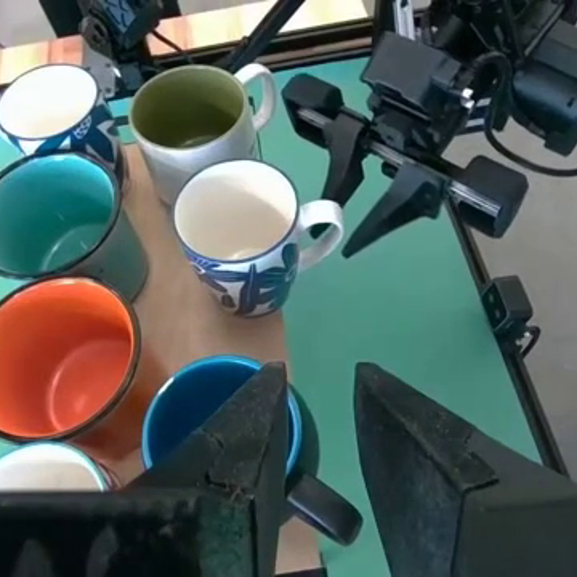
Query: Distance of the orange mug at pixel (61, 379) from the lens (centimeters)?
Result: Roughly 39.6 centimeters
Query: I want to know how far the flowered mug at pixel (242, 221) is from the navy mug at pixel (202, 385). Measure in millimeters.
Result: Roughly 112 millimeters
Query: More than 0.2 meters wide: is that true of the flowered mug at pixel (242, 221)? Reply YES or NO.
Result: NO
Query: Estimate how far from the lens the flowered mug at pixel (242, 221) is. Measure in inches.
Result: Roughly 13.7 inches
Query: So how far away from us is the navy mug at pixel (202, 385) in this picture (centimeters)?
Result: Roughly 31.0 centimeters
